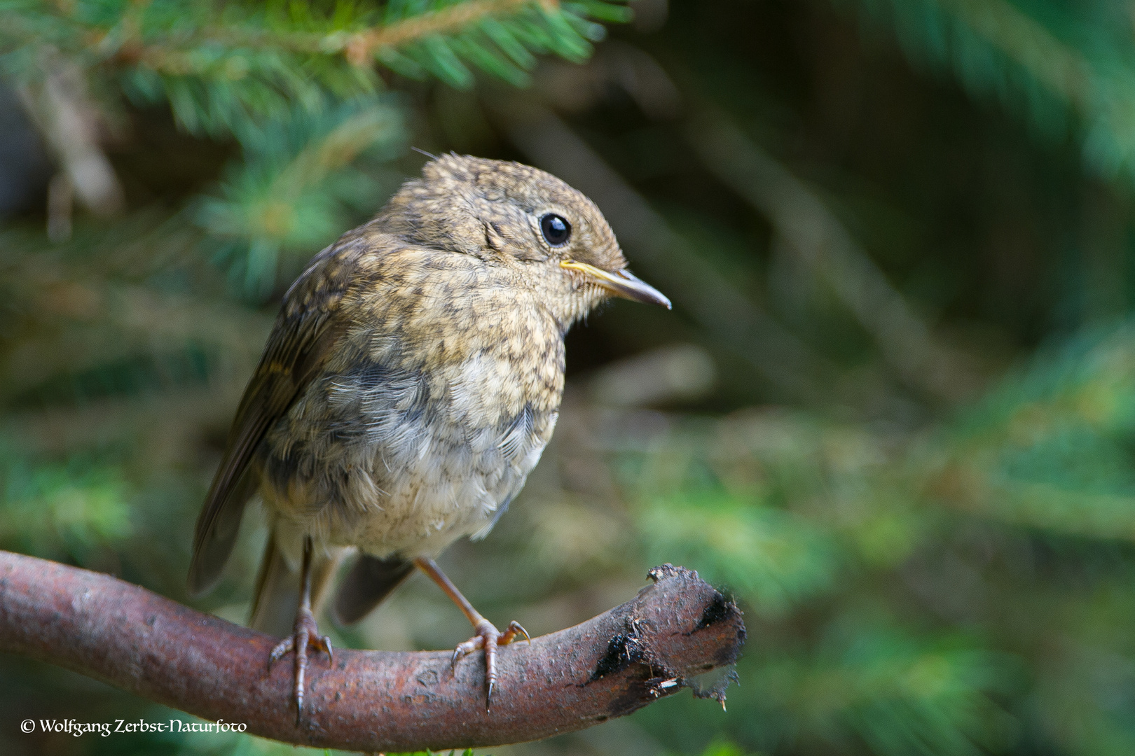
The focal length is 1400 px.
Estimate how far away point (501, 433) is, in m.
0.17
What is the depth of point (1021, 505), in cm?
22.3
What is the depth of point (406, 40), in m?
0.16
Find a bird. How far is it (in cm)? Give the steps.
Pixel: (410, 393)
Edges: (269, 666), (546, 176)
Apparent size = √((546 - 269)² + (666 - 176)²) = 563 px
Physical size ≈ 6.9 cm
Depth = focal length × physical size / apparent size = 1400 × 6.9 / 563 = 17.2 cm
